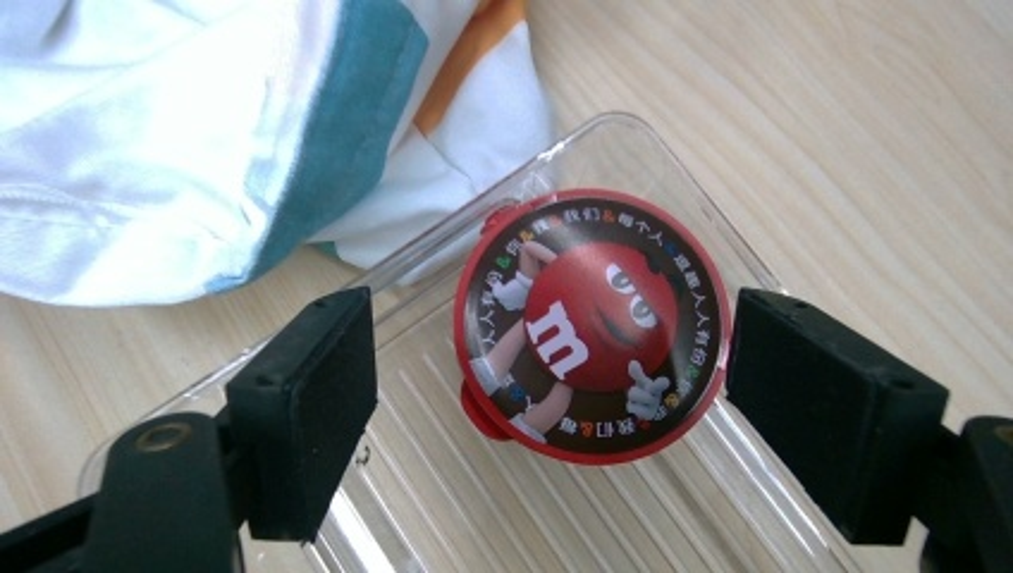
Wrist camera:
which one is more distant the cloth or the round red candy tin The cloth.
I need the actual distance from the round red candy tin at (593, 321) to the cloth at (230, 127), not the on-screen one. 13 centimetres.
Looking at the picture, what's the actual width of the round red candy tin? 6 centimetres.
